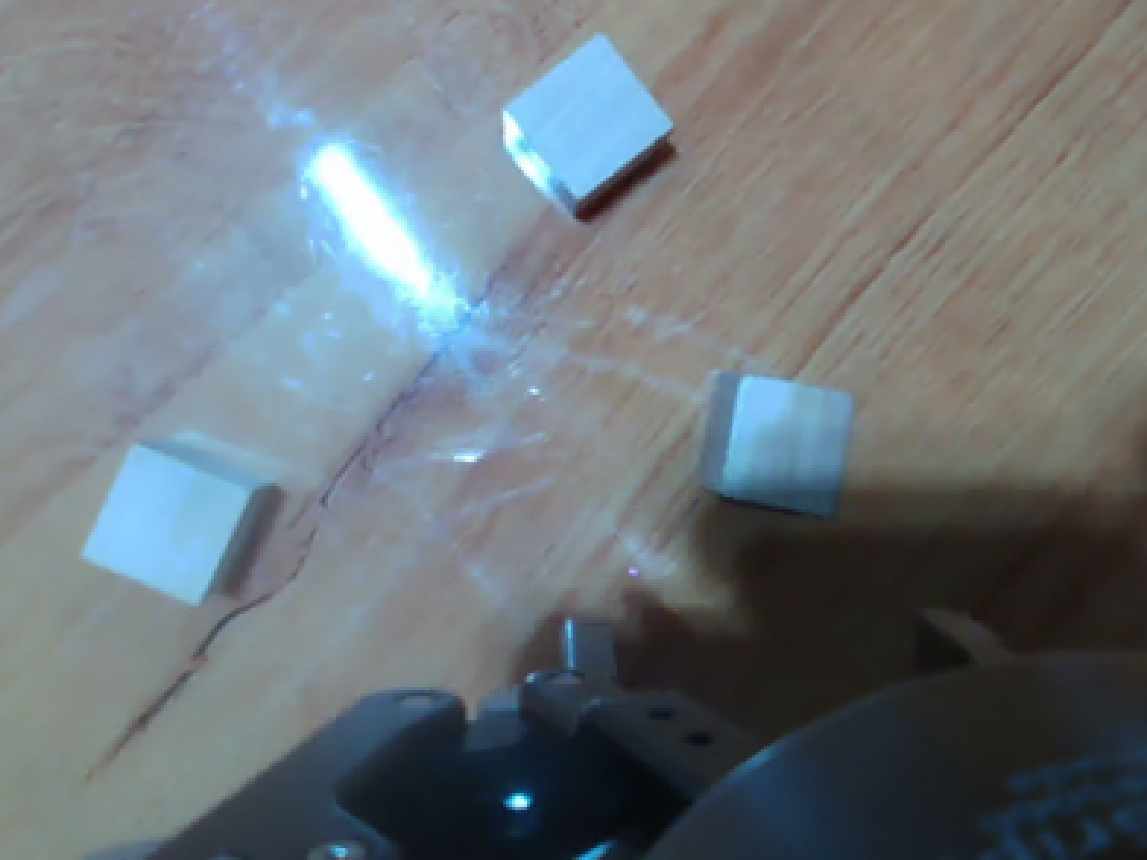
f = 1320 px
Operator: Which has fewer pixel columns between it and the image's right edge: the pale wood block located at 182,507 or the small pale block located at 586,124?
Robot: the small pale block
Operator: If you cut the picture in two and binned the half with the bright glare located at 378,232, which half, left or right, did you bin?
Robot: left
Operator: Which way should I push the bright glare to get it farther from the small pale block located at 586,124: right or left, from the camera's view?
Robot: left
